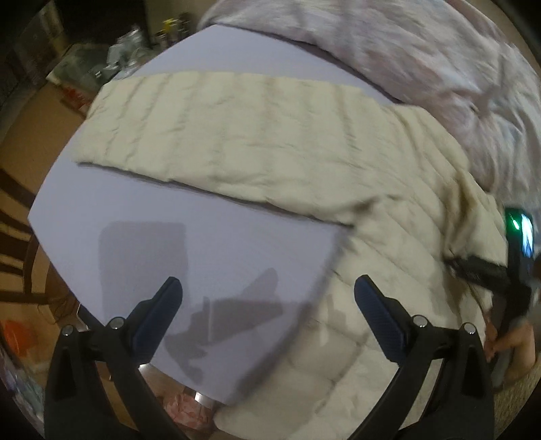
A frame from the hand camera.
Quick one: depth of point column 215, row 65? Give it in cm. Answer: Roughly 22.1 centimeters.
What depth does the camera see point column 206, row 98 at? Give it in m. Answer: Roughly 0.183 meters.
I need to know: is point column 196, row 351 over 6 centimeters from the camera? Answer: Yes.
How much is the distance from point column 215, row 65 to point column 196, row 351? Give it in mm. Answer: Roughly 339 millimeters.
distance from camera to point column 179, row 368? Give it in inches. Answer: Roughly 5.6 inches.
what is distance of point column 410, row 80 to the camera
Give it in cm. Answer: Roughly 21.5 centimeters.
